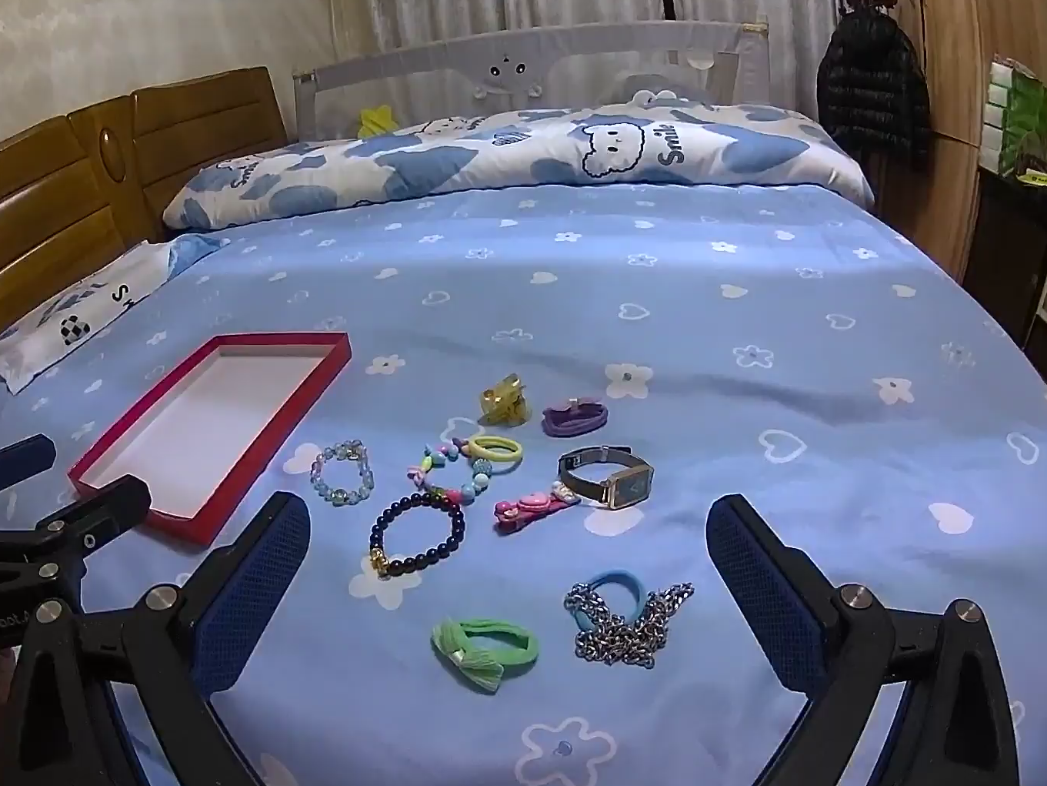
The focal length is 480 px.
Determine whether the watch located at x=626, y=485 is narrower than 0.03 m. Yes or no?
no
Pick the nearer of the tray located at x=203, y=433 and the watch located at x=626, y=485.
the watch
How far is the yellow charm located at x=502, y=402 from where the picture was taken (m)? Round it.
~0.38 m
